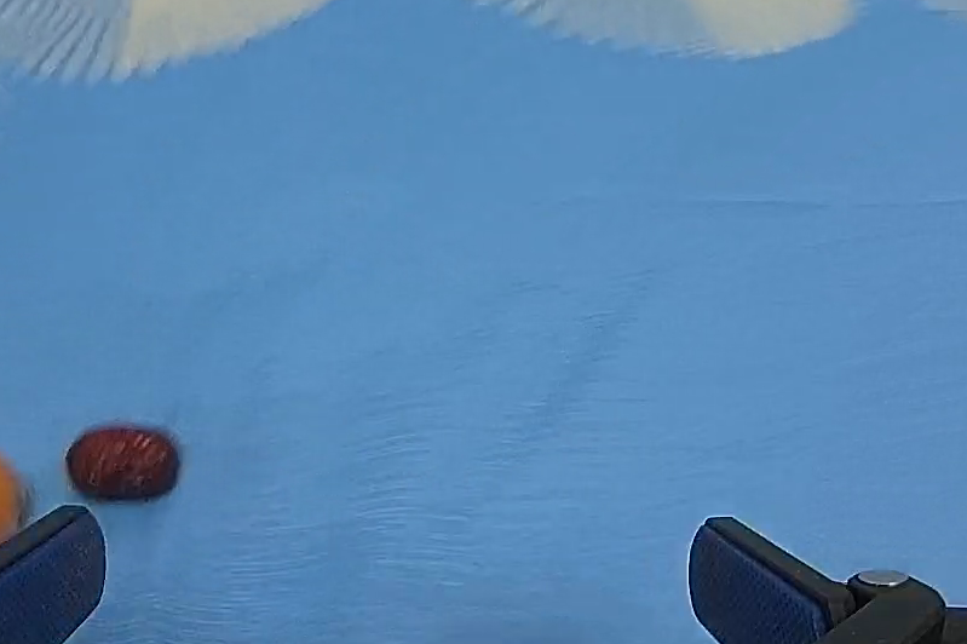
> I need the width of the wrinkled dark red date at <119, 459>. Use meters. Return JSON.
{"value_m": 0.021}
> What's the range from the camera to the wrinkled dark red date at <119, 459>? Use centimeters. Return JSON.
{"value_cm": 23.8}
